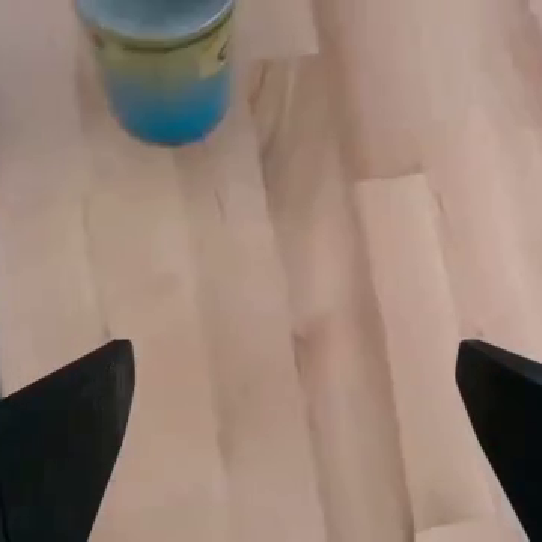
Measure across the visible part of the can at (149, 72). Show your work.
True size ~ 5.6 cm
Endpoints: (101, 72), (229, 72)
Size in the image = 229 - 101 = 128 px
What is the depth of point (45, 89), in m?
0.264
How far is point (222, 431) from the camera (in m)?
0.245
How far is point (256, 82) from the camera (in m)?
0.276
